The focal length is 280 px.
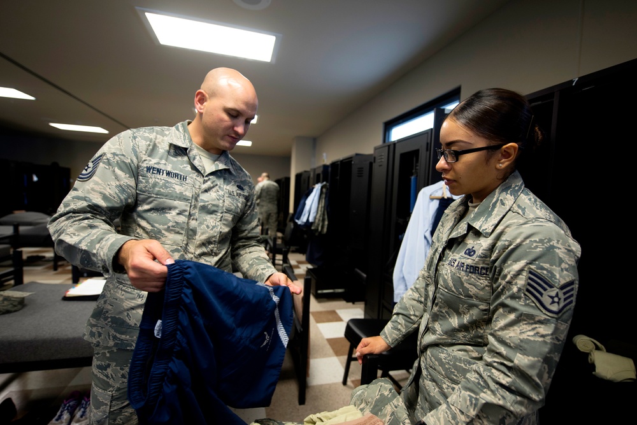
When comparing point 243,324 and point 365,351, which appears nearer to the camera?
point 243,324

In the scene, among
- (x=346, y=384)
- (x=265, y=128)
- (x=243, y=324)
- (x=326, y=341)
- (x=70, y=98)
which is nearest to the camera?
(x=243, y=324)

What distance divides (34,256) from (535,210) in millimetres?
7072

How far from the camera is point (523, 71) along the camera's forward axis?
2.01m

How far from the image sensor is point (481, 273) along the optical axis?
0.75 metres

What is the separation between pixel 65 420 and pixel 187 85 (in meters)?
4.26

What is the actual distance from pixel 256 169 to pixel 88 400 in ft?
34.5

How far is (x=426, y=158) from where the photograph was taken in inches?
84.6

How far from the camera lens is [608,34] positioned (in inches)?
60.3

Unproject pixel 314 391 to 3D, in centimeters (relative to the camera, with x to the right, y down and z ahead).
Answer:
(-2, 123, 190)

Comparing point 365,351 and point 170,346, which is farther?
point 365,351

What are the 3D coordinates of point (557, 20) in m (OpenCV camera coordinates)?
(1.55, -1.24, 1.79)

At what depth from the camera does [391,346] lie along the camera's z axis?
103cm

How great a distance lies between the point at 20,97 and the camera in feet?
16.5

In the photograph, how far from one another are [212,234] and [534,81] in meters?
2.33

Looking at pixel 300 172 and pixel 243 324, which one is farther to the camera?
pixel 300 172

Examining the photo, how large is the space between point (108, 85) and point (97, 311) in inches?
191

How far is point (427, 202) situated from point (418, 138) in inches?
23.3

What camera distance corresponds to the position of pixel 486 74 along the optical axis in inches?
91.5

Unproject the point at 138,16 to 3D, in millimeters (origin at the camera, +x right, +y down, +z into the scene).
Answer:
(-1656, -1805, 2541)

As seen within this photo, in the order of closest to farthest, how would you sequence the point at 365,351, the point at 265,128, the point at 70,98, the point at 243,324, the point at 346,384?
the point at 243,324
the point at 365,351
the point at 346,384
the point at 70,98
the point at 265,128

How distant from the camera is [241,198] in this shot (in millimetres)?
1233

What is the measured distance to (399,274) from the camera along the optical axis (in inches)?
81.7
